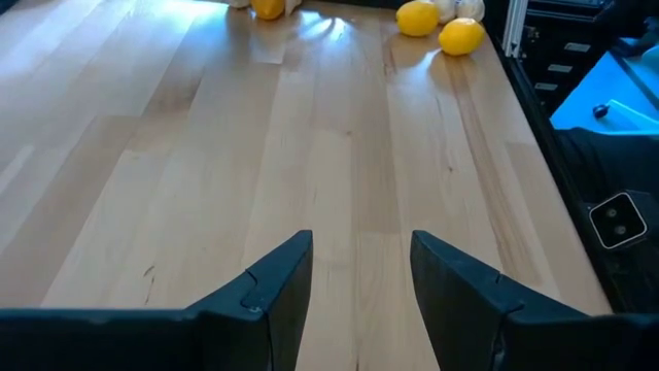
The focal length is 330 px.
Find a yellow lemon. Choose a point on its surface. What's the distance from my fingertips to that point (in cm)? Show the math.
Where the fingertips would meet: pixel (363, 247), depth ≈ 11.0 cm
Yellow lemon: pixel (463, 32), depth ≈ 47.0 cm
Forward = object depth - fingertip depth = 47.0 - 11.0 = 36.0 cm
Right of the fingertips ≈ 17.6 cm
Down from the fingertips ≈ -24.1 cm
Total distance = √(forward² + right² + down²) = √(36.0² + 17.6² + (-24.1)²) = 46.8 cm
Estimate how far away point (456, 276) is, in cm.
7.3
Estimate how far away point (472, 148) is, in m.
0.391
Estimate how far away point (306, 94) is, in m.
0.416
